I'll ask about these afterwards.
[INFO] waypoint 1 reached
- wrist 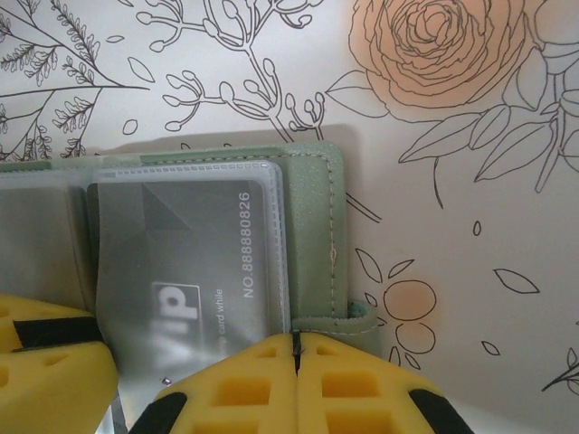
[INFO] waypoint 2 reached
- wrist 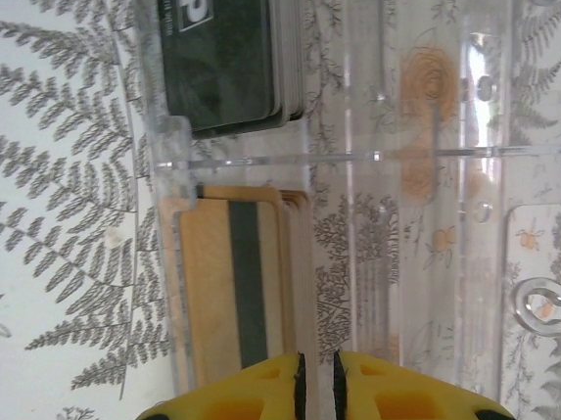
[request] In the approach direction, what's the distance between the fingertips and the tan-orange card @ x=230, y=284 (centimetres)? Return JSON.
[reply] {"answer_cm": 3.1}
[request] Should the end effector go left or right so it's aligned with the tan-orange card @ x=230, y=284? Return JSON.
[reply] {"answer": "left"}
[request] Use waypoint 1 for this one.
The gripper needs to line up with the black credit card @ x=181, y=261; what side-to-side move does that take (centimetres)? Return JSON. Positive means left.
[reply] {"left_cm": 3.1}
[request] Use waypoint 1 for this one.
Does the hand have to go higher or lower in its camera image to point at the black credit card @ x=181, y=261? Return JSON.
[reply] {"answer": "up"}
